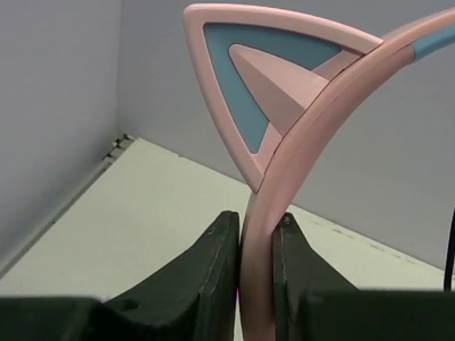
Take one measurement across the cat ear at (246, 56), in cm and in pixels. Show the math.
Actual size ≈ 4.3 cm
Opposite edges: (189, 7), (307, 107)
Size in the image = √((307 - 189)² + (107 - 7)²) = 155 px
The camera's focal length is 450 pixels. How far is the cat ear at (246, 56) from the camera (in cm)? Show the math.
Depth = focal length × actual size / size in the image = 450 × 4.3 / 155 = 12.5 cm
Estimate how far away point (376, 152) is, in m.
0.71
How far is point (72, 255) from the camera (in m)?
0.64
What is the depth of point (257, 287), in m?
0.12
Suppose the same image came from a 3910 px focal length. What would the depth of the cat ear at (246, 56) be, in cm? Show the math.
Depth = focal length × actual size / size in the image = 3910 × 4.3 / 155 = 108.5 cm
